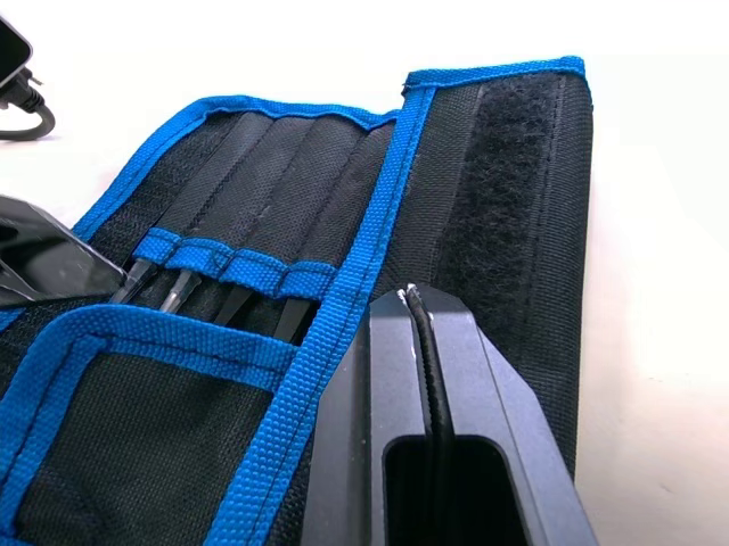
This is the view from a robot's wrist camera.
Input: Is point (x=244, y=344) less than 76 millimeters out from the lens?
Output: nope
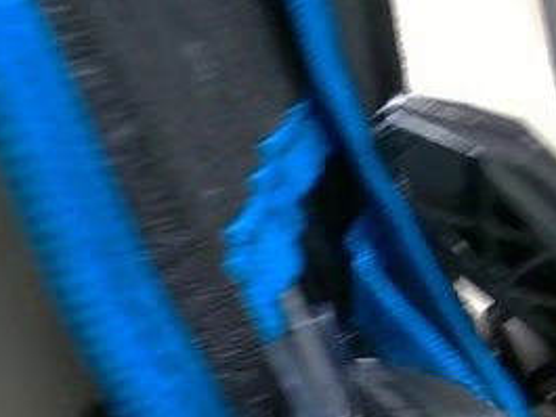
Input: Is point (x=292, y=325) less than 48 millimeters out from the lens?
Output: nope
